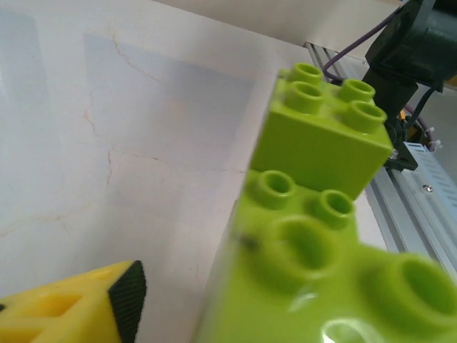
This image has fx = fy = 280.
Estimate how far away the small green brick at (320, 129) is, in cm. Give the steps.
Actual size: about 3.4 cm
Edges: (268, 113), (391, 152)
Apparent size = sqrt((391 - 268)^2 + (152 - 113)^2) = 129 px
Depth = focal length * actual size / apparent size = 280 * 3.4 / 129 = 7.4 cm
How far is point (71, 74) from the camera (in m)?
0.28
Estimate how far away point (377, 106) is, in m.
0.35
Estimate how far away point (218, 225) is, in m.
0.19
